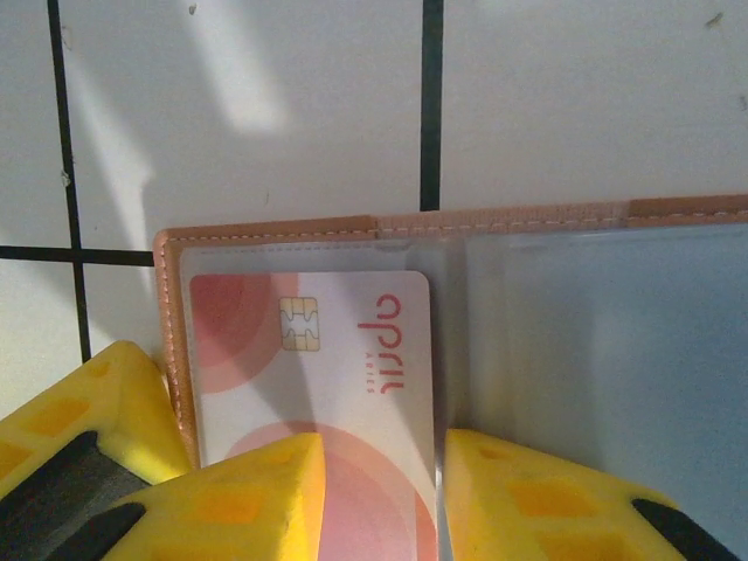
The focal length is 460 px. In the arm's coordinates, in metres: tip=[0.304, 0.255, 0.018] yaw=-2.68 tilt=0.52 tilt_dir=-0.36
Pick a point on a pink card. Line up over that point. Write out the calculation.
Pink card: pixel (314, 351)
Where the gripper would land: (384, 454)
Error right in the image ~ -0.014 m
Error up in the image ~ 0.021 m
Image right, in the arm's axes = (cos(yaw), sin(yaw)) = (cos(-2.68), sin(-2.68)) = (-0.895, -0.445)
Image up, in the arm's axes = (-sin(yaw), cos(yaw)) = (0.445, -0.895)
Move = error right * image right + error up * image up = -0.014 * (-0.895, -0.445) + 0.021 * (0.445, -0.895) = (0.022, -0.013) m
Target = tip + move = (0.304, 0.255) + (0.022, -0.013) = (0.326, 0.242) m
Length of the move = sqrt(0.022**2 + (-0.013)**2) = 0.026 m
Lined up already (within 0.02 m)? 0.026 >= 0.02, so no
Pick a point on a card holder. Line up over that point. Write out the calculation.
Card holder: pixel (586, 326)
Where the gripper would land: (384, 454)
Error right in the image ~ 0.037 m
Error up in the image ~ 0.027 m
Image right, in the arm's axes = (cos(yaw), sin(yaw)) = (cos(-2.68), sin(-2.68)) = (-0.895, -0.445)
Image up, in the arm's axes = (-sin(yaw), cos(yaw)) = (0.445, -0.895)
Move = error right * image right + error up * image up = 0.037 * (-0.895, -0.445) + 0.027 * (0.445, -0.895) = (-0.021, -0.041) m
Target = tip + move = (0.304, 0.255) + (-0.021, -0.041) = (0.283, 0.214) m
Length of the move = sqrt((-0.021)**2 + (-0.041)**2) = 0.046 m
Lined up already (within 0.02 m)? 0.046 >= 0.02, so no
